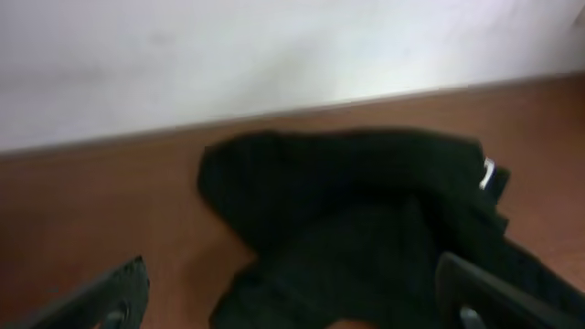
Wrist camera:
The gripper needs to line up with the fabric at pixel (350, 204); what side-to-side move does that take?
Estimate: 7.4 centimetres to the right.
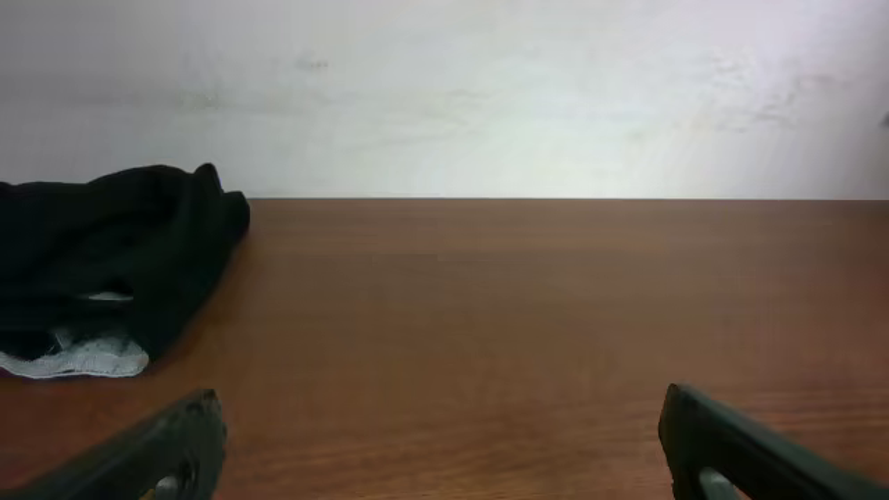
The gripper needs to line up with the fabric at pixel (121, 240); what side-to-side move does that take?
Estimate: 25.6 centimetres to the left.
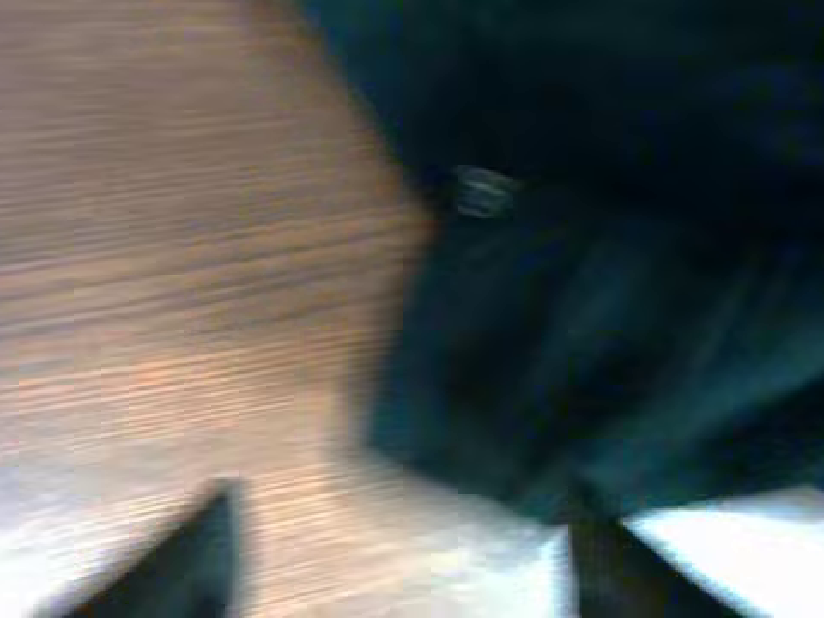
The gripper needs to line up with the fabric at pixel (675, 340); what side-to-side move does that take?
Estimate: 10.2 centimetres to the right.
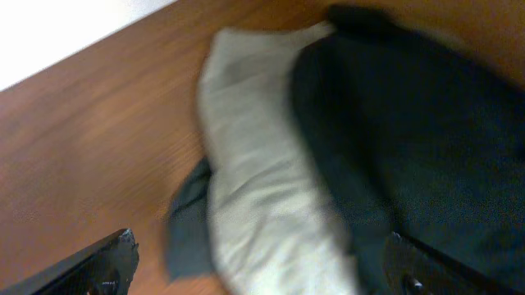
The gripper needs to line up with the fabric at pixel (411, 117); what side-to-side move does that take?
Estimate: 13.0 centimetres to the right.
